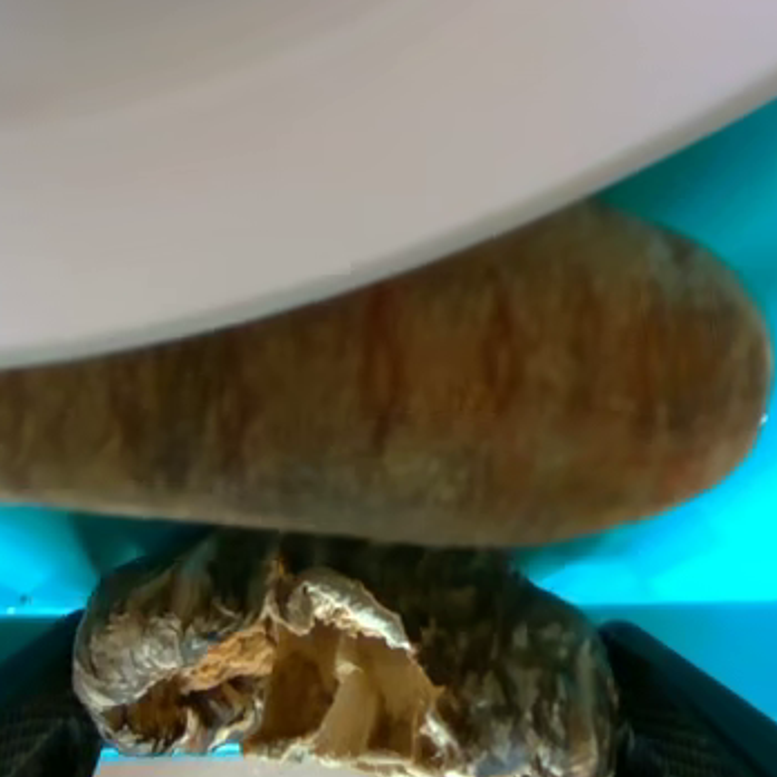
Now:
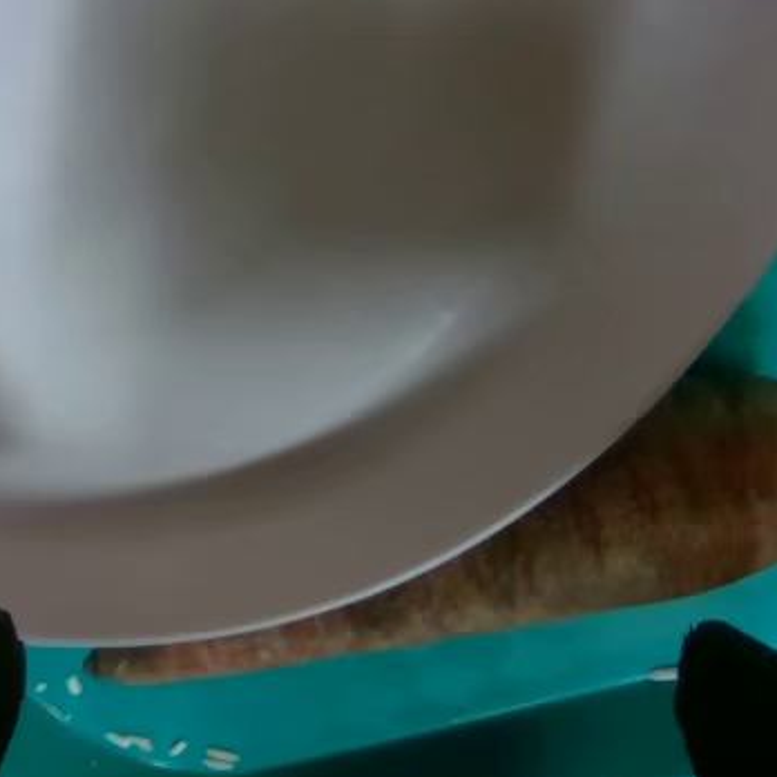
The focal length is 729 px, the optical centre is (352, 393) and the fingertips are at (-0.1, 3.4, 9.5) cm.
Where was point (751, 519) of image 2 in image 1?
[643, 453]
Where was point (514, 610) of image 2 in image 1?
[176, 490]
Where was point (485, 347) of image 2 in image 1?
out of view
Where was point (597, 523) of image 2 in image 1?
[400, 383]
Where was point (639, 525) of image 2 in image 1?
[472, 407]
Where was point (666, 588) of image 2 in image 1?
[455, 525]
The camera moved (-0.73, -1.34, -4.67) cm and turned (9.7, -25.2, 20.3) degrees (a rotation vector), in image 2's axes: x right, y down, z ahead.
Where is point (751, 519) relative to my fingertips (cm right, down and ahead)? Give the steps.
In image 1: (643, 453)
Lens distortion: small
Corrected for the turn = (643, 453) rotated by (-9.7, 25.2, -20.3) degrees = (1169, 405)
Disparity in x = 1169 - 751 = 418 px
Pixels from centre = 1169 - 352 = 817 px
Depth = (focal length · move right - pixels from centre · move ahead) / disparity = (729 · (-0.73) - 817 · (-4.67)) / 418 = (-532.17 - (-3815.39)) / 418 = 3283.22 / 418 = 7.9 cm
Right of the camera = (x - centre x) · depth / focal length = (751 - 352) · 7.9 / 729 = 4.3 cm
Down from the camera = (y - centre y) · depth / focal length = (519 - 393) · 7.9 / 729 = 1.4 cm
From the fingertips = (right, down, depth) - fingertips = (4.3, 1.4, 7.9) - (-0.1, 3.4, 9.5) = (4.4, -2.0, -1.6) cm
Is that point where the fingertips would close? no
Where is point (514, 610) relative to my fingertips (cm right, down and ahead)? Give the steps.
In image 1: (176, 490)
Lens distortion: small
Corrected for the turn = (176, 490) rotated by (-9.7, 25.2, -20.3) degrees = (566, 620)
Disparity in x = 566 - 514 = 52 px
Pixels from centre = 566 - 352 = 214 px
Depth = (focal length · move right - pixels from centre · move ahead) / disparity = (729 · (-0.73) - 214 · (-4.67)) / 52 = (-532.17 - (-999.38)) / 52 = 467.21 / 52 = 9.0 cm
Right of the camera = (x - centre x) · depth / focal length = (514 - 352) · 9.0 / 729 = 2.0 cm
Down from the camera = (y - centre y) · depth / focal length = (610 - 393) · 9.0 / 729 = 2.7 cm
From the fingertips = (right, down, depth) - fingertips = (2.0, 2.7, 9.0) - (-0.1, 3.4, 9.5) = (2.1, -0.7, -0.5) cm
Is that point where the fingertips would close? maybe
